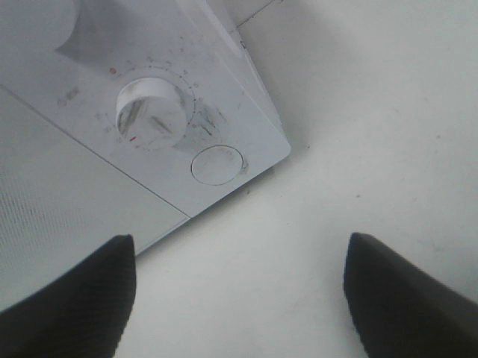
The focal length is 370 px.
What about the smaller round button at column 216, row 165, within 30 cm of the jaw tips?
Yes

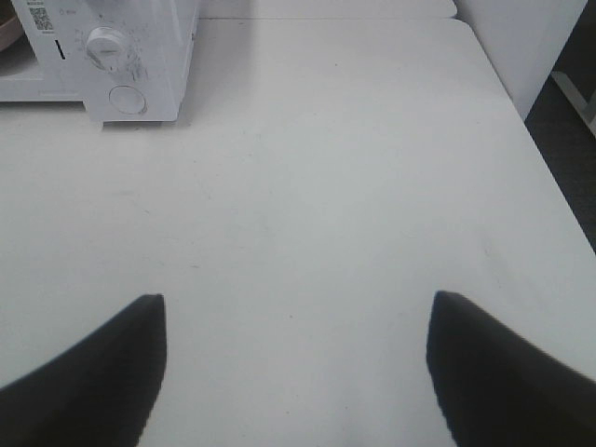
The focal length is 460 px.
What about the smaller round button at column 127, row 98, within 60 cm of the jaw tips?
Yes

